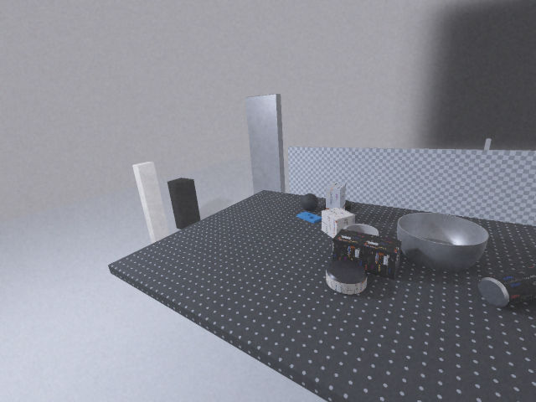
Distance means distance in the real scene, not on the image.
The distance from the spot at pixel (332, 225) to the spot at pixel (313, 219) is 13.3 cm.
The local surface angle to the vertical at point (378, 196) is 0 degrees.
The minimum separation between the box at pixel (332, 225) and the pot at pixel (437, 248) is 11.5 cm.
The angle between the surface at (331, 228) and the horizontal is 90 degrees.
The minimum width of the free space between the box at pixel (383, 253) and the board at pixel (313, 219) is 19.4 cm.
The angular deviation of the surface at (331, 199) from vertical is 0 degrees.
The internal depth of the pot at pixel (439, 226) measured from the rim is 7.1 cm.
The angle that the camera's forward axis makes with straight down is 71 degrees.
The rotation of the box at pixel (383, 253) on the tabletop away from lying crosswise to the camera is 35 degrees.
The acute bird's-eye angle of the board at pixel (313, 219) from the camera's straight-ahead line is 36 degrees.
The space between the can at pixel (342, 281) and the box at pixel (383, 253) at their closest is 1.8 cm.
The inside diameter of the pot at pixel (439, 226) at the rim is 17.9 cm.
